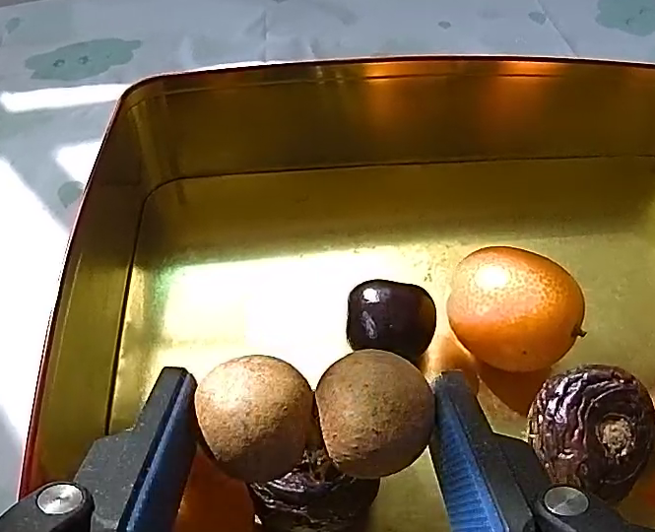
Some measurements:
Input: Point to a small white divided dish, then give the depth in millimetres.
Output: I can't see the small white divided dish here.
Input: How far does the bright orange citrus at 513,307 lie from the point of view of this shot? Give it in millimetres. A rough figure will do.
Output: 158 millimeters
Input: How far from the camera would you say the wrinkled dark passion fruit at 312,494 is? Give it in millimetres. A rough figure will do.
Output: 133 millimeters
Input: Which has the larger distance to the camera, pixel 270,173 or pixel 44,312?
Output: Pixel 270,173
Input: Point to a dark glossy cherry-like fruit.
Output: 387,314
